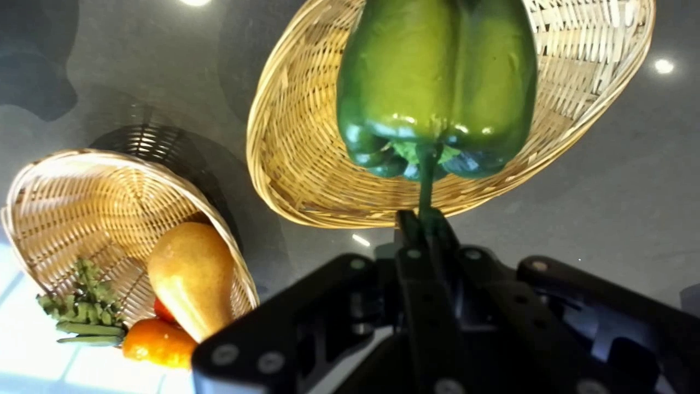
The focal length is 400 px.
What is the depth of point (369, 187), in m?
0.309
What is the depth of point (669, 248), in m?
0.424
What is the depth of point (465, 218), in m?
0.380
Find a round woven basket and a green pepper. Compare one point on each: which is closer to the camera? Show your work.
Round woven basket: at (317, 189), depth ≈ 29.2 cm
Green pepper: at (438, 73), depth ≈ 13.6 cm
Depths: 13.6 < 29.2
Answer: green pepper
